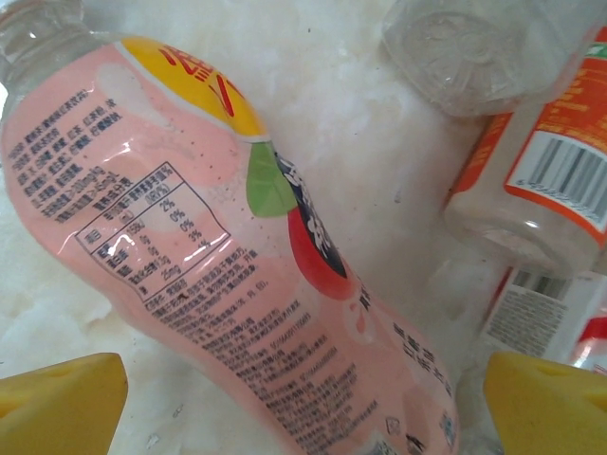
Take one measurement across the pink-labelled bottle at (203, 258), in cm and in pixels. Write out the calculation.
True size ≈ 6.0 cm
Opposite edges: (140, 329), (289, 163)
Size in pixels = sqrt((289 - 140)^2 + (329 - 163)^2) = 223 px
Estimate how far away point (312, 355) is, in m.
0.105
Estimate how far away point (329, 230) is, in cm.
16.7
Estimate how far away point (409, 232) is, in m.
0.180
